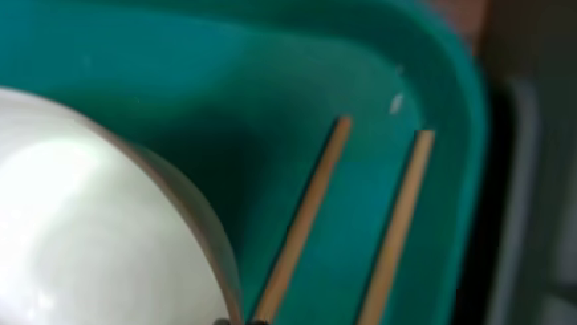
The white bowl @ x=19, y=268 — depth?
(1) 25 centimetres
(2) 52 centimetres
(3) 12 centimetres
-> (3) 12 centimetres
Quick sanity check: pixel x=69, y=301 more than 6 centimetres out from the camera?
(1) Yes
(2) No
-> (1) Yes
Could you estimate how far pixel x=196, y=84 is from the camera?
(1) 8 centimetres
(2) 5 centimetres
(3) 13 centimetres
(4) 3 centimetres
-> (3) 13 centimetres
Could you estimate how far pixel x=202, y=90 is from the camera?
(1) 4 centimetres
(2) 13 centimetres
(3) 7 centimetres
(4) 2 centimetres
-> (2) 13 centimetres
Report the depth value at pixel x=77, y=129.
(1) 12 centimetres
(2) 6 centimetres
-> (1) 12 centimetres
I'm wondering how far pixel x=7, y=162 is from the white bowl @ x=19, y=268.
(1) 1 centimetre
(2) 3 centimetres
(3) 2 centimetres
-> (2) 3 centimetres
So how far away from us is pixel x=451, y=296 in this picture?
(1) 28 centimetres
(2) 40 centimetres
(3) 14 centimetres
(4) 19 centimetres
-> (3) 14 centimetres
